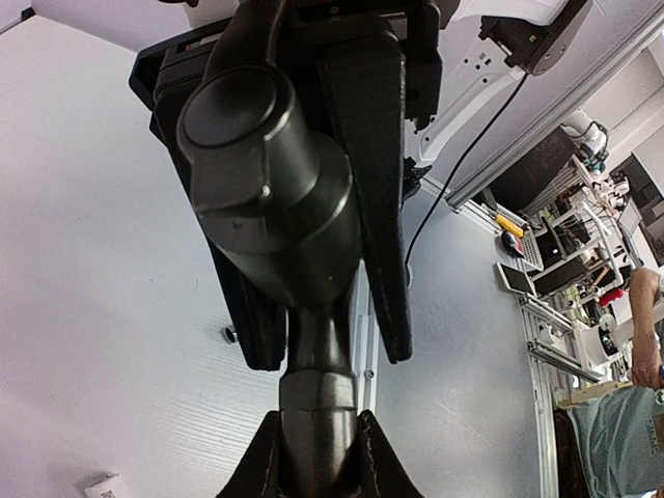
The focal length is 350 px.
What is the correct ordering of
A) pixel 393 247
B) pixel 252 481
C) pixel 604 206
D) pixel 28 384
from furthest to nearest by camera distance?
pixel 604 206 → pixel 28 384 → pixel 393 247 → pixel 252 481

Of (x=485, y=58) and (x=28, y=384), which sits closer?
(x=28, y=384)

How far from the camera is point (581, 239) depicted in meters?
2.284

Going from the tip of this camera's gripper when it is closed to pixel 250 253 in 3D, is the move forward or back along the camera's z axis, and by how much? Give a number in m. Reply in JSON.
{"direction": "back", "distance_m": 0.035}

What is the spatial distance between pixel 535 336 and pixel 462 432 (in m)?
0.392

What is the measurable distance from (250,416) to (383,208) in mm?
335

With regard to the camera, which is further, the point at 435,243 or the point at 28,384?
the point at 435,243

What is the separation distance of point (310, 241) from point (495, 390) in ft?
2.054

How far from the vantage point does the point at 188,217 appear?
1.398ft

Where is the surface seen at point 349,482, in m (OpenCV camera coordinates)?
(0.006, 0.050, 0.063)

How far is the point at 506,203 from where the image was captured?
159.3 centimetres

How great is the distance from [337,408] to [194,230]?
1.271ft

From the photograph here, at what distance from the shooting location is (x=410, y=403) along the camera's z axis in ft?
1.431

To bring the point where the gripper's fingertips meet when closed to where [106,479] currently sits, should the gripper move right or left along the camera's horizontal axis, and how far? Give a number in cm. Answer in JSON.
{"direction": "left", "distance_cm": 19.1}

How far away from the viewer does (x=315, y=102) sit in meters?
0.086

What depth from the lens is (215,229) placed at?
0.180 ft

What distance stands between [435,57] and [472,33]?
54.5 centimetres

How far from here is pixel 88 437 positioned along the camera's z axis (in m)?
0.241

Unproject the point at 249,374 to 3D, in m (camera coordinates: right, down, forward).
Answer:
(-0.080, 0.143, 0.363)

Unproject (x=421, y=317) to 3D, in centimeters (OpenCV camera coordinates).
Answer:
(15.6, 11.8, 53.5)

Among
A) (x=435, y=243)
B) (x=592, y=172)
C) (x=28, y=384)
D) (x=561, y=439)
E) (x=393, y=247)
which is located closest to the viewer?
(x=393, y=247)

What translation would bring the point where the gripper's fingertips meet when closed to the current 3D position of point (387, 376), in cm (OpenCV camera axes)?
(8.6, 12.5, 34.9)

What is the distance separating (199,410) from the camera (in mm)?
314

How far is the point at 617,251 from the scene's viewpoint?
1.664m

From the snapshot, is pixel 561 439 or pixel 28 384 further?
pixel 561 439

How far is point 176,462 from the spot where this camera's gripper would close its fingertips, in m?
0.277

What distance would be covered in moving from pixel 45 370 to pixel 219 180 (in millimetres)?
343
